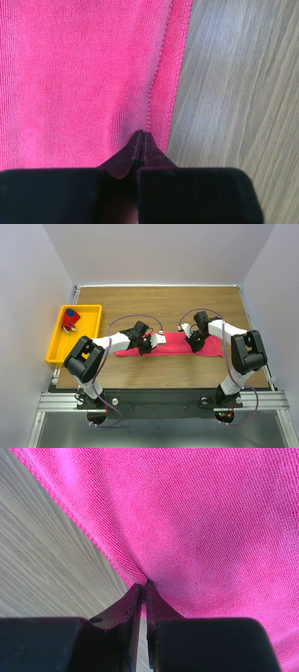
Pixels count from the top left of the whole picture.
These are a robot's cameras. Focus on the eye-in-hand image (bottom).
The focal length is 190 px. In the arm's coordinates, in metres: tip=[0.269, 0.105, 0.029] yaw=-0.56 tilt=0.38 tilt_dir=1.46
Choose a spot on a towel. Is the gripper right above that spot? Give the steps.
Towel: at (201, 518)
Where the gripper would land: (143, 585)
Offset right in the image ~ 0.038 m
Offset up in the image ~ 0.058 m
Image right, in the arm's axes = (cos(yaw), sin(yaw)) = (cos(-0.56), sin(-0.56)) = (0.847, -0.531)
Image up, in the arm's axes = (-sin(yaw), cos(yaw)) = (0.531, 0.847)
Move = offset right * image right + offset up * image up = 0.038 * (0.847, -0.531) + 0.058 * (0.531, 0.847) = (0.063, 0.029) m
Goal = tip + move = (0.269, 0.105) + (0.063, 0.029) = (0.332, 0.134) m
Length of the move = sqrt(0.063**2 + 0.029**2) = 0.069 m
Lined up (within 0.02 m)? 0.069 >= 0.02, so no
